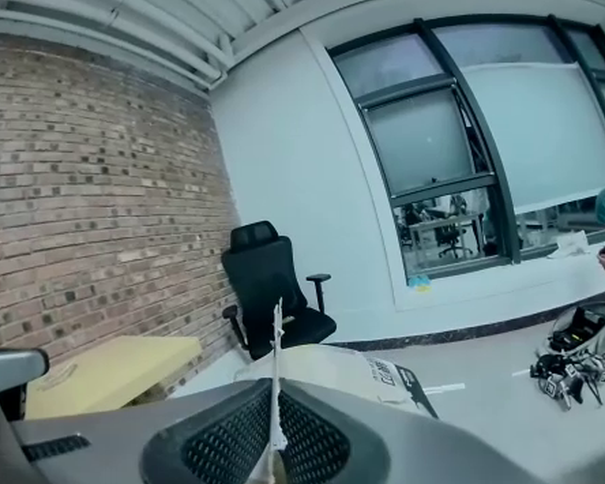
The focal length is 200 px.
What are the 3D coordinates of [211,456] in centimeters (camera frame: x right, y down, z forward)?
(-3.1, 7.7, 4.6)

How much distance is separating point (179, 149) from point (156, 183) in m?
0.40

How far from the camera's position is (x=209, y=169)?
1.54 meters

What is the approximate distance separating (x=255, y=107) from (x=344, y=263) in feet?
4.91

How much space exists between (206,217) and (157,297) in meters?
0.68

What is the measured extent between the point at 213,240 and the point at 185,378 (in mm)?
917

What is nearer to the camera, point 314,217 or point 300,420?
point 300,420

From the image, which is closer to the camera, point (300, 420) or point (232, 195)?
point (300, 420)

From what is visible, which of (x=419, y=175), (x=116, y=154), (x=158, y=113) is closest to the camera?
(x=116, y=154)

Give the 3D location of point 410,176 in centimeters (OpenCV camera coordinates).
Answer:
(90.1, -55.9, 165.1)

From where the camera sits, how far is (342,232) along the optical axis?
4.814ft

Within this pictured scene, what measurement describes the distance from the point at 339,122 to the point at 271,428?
5.502 ft

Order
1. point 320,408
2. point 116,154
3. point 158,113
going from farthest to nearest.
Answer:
point 158,113, point 116,154, point 320,408

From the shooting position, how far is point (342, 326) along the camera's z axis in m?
1.49

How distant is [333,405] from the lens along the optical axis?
2.73 inches

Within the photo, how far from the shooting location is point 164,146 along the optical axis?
1165 mm

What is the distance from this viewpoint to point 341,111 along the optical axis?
1.41 metres

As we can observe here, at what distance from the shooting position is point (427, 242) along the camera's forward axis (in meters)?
1.64

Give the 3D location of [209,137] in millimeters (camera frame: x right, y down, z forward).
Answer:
(-789, -953, 1646)

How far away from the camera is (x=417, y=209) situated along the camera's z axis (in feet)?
5.39

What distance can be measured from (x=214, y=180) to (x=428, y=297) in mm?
1808

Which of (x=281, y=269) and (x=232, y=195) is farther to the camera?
(x=232, y=195)

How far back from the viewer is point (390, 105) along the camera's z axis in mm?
1627
